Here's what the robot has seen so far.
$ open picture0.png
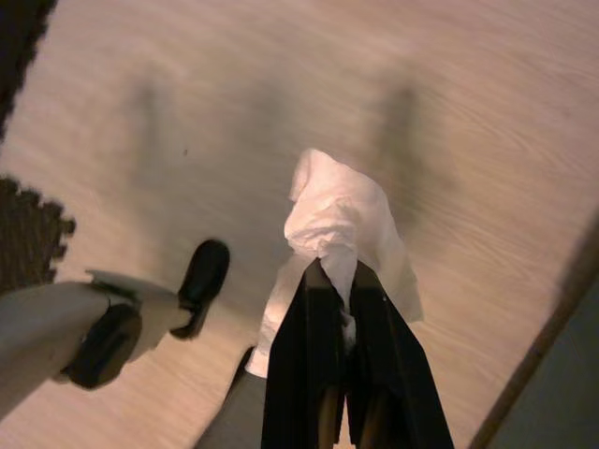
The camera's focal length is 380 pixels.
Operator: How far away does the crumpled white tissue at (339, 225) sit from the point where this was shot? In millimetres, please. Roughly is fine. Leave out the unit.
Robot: 105
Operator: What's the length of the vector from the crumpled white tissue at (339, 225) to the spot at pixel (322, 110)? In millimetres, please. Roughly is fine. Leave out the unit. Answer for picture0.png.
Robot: 569
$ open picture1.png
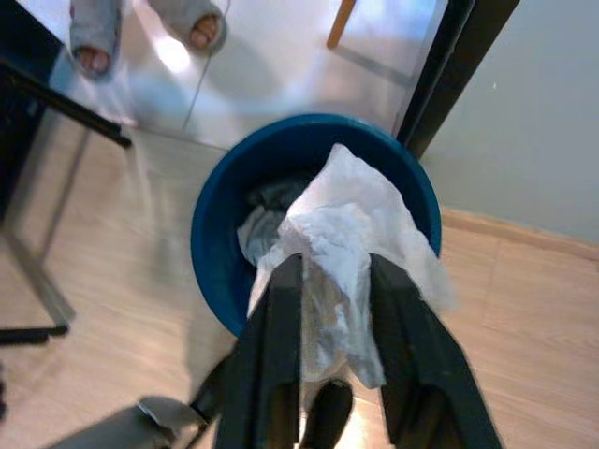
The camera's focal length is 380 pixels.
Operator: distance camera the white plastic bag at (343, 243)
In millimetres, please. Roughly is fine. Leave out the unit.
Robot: 99
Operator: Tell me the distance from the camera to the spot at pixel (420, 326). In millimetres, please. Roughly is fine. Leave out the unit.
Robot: 76
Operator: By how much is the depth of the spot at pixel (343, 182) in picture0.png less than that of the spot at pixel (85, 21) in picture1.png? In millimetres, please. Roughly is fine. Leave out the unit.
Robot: 680
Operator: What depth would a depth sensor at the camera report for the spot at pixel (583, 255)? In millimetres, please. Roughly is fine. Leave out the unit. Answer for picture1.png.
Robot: 641
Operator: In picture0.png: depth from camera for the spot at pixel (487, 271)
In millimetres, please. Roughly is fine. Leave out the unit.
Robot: 600
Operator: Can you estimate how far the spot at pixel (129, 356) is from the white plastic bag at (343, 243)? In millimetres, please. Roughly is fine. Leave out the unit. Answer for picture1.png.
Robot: 701
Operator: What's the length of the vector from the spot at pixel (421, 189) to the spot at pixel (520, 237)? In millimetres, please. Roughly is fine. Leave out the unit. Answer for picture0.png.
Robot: 174
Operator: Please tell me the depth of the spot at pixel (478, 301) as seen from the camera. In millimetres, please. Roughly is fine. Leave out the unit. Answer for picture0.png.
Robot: 597
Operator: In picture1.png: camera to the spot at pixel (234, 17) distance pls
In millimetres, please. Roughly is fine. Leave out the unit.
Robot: 858
